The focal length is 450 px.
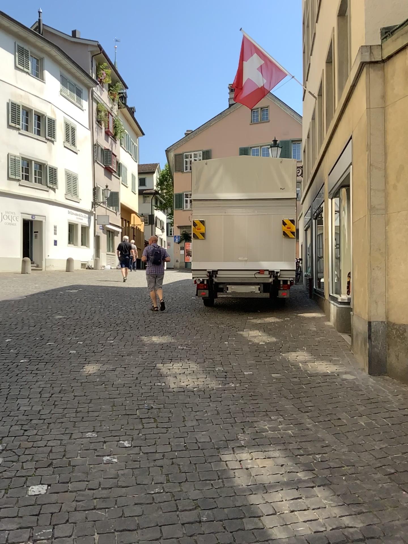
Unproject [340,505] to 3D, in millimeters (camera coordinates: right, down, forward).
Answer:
(792, 1380, 2654)

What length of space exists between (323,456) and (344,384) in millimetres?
1587

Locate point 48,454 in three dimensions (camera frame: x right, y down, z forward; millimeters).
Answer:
(-1100, 1300, 3191)

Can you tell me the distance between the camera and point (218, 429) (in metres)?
3.68

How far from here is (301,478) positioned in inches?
116

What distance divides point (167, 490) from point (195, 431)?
2.89 feet

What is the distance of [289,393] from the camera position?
4.51 m

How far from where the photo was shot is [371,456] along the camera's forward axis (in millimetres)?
3230

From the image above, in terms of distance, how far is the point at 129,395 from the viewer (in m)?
4.43

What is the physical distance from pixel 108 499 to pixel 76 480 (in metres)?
0.31

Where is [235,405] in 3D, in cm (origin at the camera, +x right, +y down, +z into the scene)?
(29, 125, 419)

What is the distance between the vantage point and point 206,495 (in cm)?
273

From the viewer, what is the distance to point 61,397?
14.2ft

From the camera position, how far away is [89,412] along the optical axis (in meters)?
3.98

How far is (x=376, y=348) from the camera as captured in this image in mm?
4914
